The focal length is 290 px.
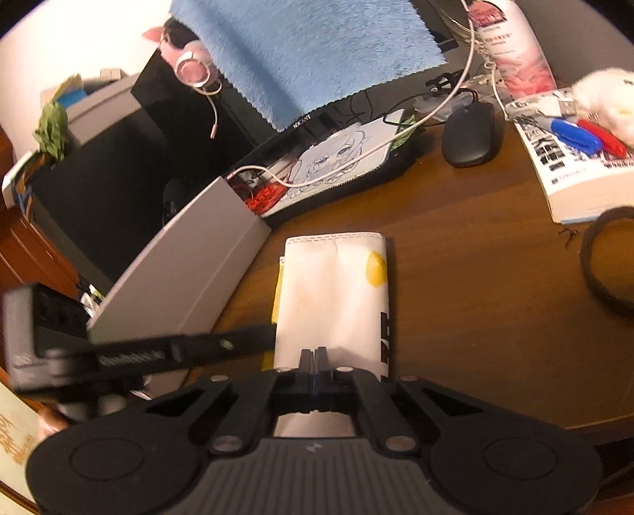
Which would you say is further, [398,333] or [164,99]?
[164,99]

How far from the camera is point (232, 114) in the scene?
487 millimetres

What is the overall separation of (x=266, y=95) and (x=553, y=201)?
441 millimetres

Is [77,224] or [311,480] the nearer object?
[311,480]

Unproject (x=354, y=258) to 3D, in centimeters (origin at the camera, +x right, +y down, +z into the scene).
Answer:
(2.4, -1.8, 18.1)

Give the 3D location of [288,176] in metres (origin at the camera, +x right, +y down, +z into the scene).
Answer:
(-0.045, -0.186, 0.469)

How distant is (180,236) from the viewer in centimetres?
31.9

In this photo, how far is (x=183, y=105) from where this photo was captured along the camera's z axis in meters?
0.49

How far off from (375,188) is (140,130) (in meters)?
0.61

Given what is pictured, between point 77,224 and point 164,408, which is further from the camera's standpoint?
point 77,224

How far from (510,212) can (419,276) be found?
8.1 centimetres

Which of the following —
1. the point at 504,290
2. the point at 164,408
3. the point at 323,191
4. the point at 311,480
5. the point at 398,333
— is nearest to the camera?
the point at 311,480

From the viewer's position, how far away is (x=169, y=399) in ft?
0.23

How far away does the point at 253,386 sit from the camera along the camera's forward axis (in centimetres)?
8.6

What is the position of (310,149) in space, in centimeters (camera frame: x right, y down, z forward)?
(-0.8, -24.7, 48.9)

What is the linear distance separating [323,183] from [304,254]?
178 mm

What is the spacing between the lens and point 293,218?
1.356 ft

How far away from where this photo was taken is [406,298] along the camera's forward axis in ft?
0.58

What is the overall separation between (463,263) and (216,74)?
50.6cm

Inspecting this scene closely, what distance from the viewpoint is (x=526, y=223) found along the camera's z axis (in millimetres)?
148

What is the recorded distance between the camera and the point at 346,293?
0.17 meters

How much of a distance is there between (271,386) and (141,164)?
68.1cm

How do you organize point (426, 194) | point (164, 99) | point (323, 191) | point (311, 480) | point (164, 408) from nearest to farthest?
point (311, 480) → point (164, 408) → point (426, 194) → point (323, 191) → point (164, 99)
